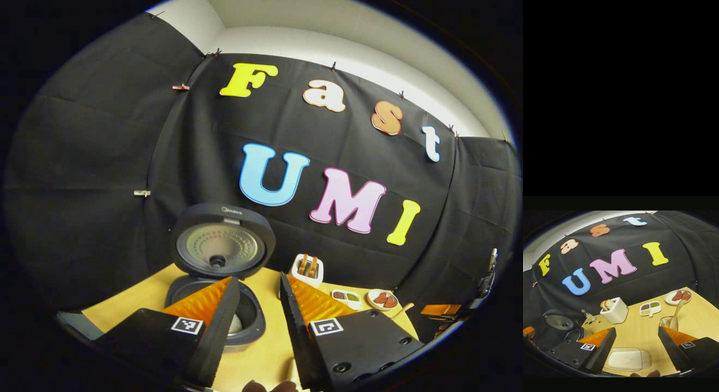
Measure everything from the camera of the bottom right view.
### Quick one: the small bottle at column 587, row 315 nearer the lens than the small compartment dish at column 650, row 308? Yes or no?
No.

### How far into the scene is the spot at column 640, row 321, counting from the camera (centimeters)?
49.3 cm.

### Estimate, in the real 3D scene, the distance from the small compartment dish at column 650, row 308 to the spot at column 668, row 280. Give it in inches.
14.6 in.

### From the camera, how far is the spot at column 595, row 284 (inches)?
30.5 in.

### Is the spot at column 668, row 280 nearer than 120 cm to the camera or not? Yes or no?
Yes.

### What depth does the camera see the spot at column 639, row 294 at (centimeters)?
77.9 cm.

